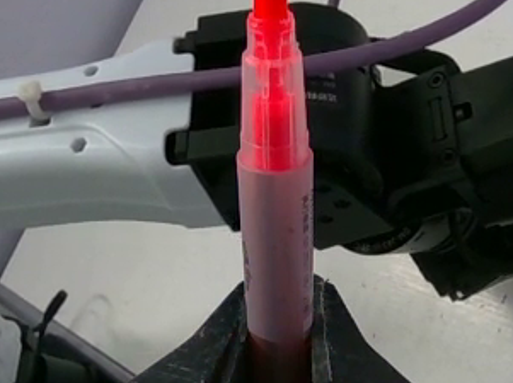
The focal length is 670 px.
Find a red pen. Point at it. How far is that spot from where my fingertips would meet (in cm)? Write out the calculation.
Where the fingertips would meet: at (286, 296), depth: about 14.9 cm
Red pen: at (275, 148), depth: about 9.1 cm
Ahead = object depth - fingertip depth = 9.1 - 14.9 = -5.8 cm
Right of the fingertips: about 0.1 cm
Down from the fingertips: about -2.7 cm
Straight-line distance = sqrt(ahead^2 + right^2 + down^2) = sqrt((-5.8)^2 + 0.1^2 + (-2.7)^2) = 6.4 cm
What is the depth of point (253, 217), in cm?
9.8
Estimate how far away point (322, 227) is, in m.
0.249
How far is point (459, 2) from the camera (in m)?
0.588
